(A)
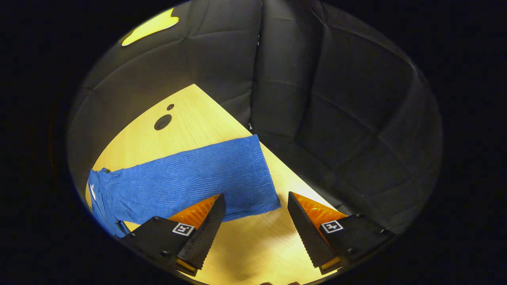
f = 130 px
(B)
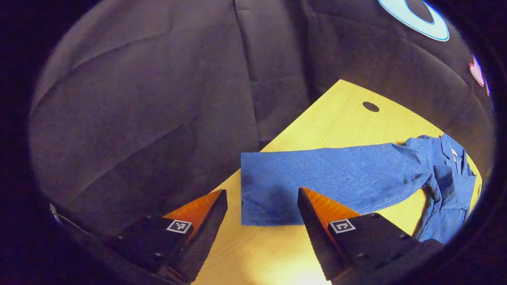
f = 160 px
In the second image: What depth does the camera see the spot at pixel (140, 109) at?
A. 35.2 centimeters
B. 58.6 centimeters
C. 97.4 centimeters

A. 35.2 centimeters

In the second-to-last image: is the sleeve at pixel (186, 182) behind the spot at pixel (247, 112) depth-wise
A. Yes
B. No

B. No

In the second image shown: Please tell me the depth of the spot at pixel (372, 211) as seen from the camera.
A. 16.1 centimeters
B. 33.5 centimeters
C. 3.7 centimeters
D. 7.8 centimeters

A. 16.1 centimeters

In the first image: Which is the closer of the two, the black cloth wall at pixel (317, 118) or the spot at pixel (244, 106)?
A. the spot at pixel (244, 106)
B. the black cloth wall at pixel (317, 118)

B. the black cloth wall at pixel (317, 118)

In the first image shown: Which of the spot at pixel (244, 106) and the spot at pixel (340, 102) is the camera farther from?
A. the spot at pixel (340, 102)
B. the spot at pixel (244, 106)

B. the spot at pixel (244, 106)

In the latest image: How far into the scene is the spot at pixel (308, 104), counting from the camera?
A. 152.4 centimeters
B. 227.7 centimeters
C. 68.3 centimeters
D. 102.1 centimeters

C. 68.3 centimeters

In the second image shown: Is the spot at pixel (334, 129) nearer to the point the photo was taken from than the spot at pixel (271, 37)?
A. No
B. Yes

B. Yes

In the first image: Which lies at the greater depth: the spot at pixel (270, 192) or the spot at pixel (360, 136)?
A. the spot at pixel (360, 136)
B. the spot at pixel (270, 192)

A. the spot at pixel (360, 136)

